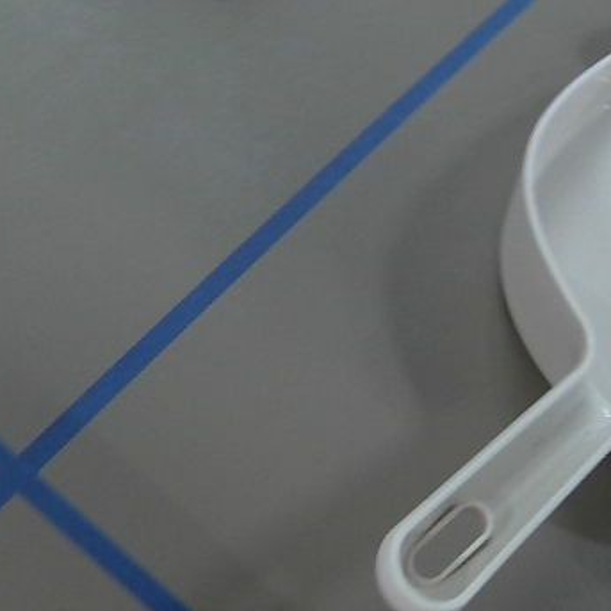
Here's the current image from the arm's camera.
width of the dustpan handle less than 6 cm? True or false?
true
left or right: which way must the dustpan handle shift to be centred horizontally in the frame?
left
